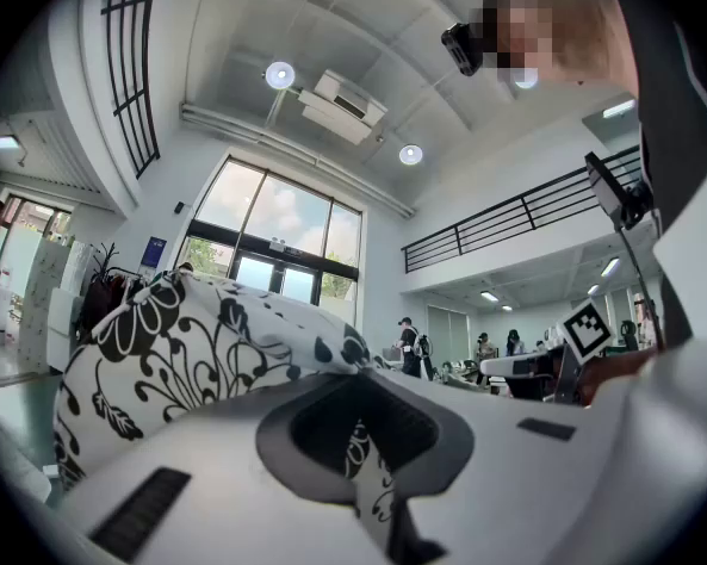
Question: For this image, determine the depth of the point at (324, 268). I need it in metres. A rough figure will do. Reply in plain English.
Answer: 3.7 m from the camera.

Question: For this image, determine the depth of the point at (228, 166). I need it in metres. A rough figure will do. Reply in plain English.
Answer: 3.0 m from the camera.

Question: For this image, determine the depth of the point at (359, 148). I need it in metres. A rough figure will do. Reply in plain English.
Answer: 4.1 m from the camera.

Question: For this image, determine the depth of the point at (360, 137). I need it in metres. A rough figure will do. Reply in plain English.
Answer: 3.3 m from the camera.

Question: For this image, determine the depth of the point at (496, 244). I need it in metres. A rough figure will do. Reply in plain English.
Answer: 2.7 m from the camera.

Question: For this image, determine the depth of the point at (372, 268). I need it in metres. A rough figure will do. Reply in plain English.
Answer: 4.1 m from the camera.

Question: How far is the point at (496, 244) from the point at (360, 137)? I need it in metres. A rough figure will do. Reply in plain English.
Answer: Roughly 3.5 m in a straight line.

